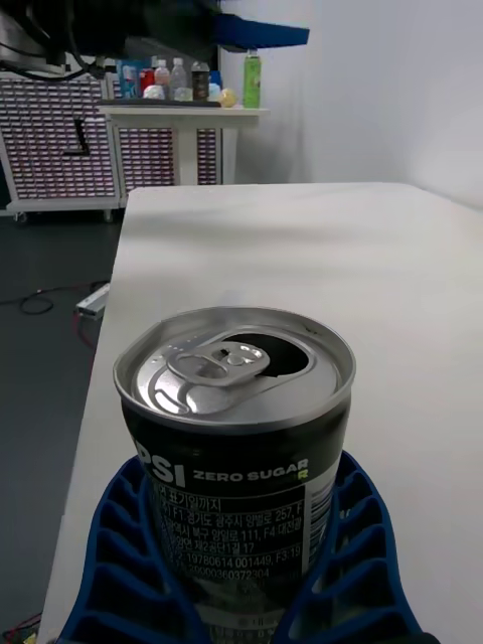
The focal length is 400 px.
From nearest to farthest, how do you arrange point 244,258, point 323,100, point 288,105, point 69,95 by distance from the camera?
1. point 244,258
2. point 323,100
3. point 288,105
4. point 69,95

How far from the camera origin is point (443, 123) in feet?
2.501

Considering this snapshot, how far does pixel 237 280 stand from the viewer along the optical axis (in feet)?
1.350

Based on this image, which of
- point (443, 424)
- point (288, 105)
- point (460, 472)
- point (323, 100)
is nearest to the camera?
point (460, 472)

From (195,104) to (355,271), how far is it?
128.1 centimetres

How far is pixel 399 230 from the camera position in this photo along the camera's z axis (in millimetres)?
574

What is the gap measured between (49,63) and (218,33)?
19.1cm

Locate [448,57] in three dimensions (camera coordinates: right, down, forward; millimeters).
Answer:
(397, -503, 736)

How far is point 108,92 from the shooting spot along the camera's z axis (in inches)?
112.23

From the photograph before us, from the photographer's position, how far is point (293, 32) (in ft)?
1.190

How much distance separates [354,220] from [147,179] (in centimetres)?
296.9

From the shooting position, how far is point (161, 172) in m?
3.225

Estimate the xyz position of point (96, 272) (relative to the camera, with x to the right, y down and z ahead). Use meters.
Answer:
(-0.866, -0.323, 2.418)

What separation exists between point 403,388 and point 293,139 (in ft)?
5.194

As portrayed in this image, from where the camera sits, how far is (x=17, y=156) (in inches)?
117.72

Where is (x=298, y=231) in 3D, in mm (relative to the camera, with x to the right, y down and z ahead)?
(86, -131, 560)

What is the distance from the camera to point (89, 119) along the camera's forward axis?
9.661 ft

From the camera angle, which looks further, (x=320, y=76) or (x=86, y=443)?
(x=320, y=76)

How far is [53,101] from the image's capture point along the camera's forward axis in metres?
2.849

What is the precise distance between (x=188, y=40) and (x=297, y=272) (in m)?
0.244

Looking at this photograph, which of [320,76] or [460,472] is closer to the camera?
[460,472]

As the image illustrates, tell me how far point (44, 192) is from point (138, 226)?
10.166ft

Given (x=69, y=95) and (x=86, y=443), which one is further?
(x=69, y=95)
